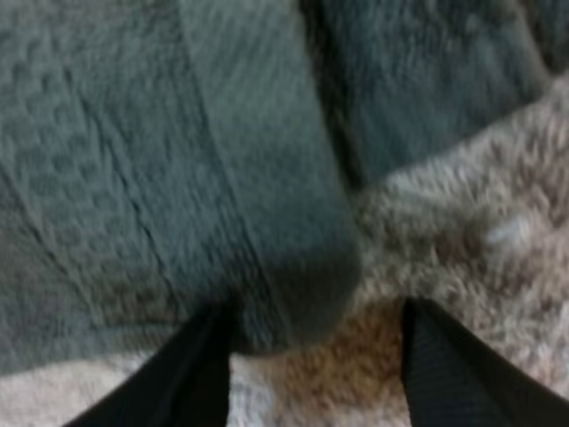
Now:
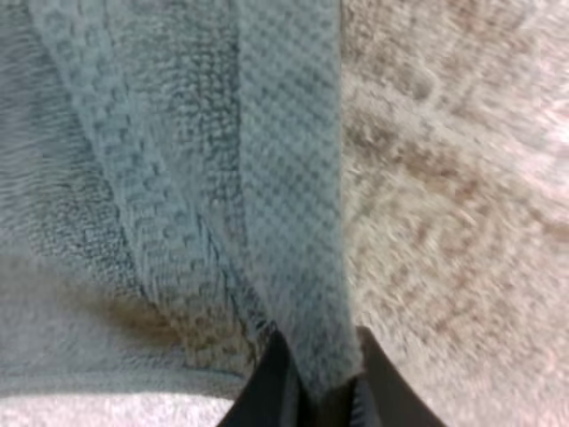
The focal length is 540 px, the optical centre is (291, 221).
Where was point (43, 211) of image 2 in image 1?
out of view
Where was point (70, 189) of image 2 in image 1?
out of view
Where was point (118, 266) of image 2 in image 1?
out of view
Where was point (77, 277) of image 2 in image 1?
out of view
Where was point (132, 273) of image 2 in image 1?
out of view
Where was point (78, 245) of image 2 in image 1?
out of view
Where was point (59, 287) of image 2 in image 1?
out of view
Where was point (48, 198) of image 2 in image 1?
out of view
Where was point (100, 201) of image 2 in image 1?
out of view
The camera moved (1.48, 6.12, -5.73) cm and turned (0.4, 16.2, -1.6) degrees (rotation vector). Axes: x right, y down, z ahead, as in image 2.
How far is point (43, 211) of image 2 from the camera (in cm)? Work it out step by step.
In image 1: out of view, so can't triangulate
Depth by eye: about 15.1 cm
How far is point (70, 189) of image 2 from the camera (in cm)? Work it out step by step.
In image 1: out of view, so can't triangulate
Depth by eye: about 15.0 cm
